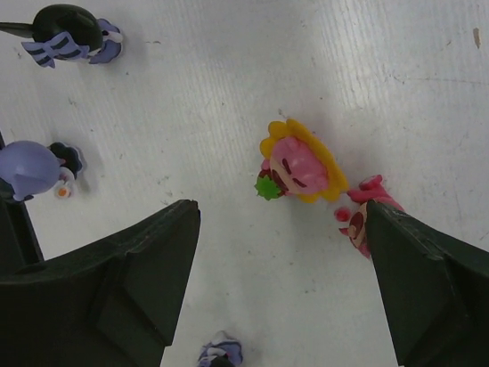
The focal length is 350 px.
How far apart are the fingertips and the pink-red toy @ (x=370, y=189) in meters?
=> 0.095 m
